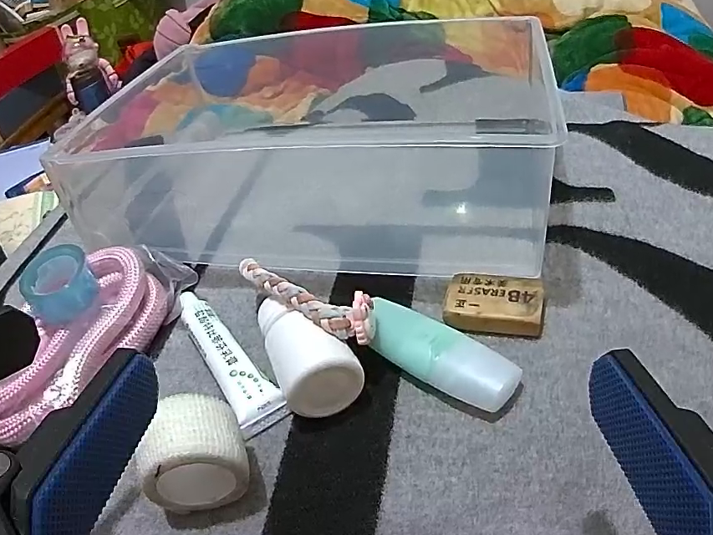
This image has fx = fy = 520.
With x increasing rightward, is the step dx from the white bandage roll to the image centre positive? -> yes
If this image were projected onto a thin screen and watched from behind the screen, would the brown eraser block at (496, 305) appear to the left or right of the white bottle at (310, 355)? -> left
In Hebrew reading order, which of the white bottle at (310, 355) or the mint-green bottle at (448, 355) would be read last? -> the white bottle
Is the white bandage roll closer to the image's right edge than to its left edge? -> no
